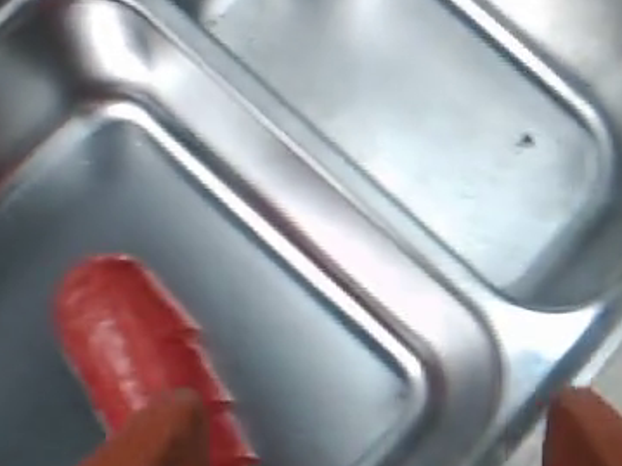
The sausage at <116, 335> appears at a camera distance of 20.3 centimetres.
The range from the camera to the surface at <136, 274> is 21.4 centimetres.
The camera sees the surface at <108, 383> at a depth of 20.2 centimetres.
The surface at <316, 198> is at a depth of 20.0 centimetres.
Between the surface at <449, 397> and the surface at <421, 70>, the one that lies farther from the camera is the surface at <421, 70>.
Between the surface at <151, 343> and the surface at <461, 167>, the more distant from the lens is the surface at <461, 167>.
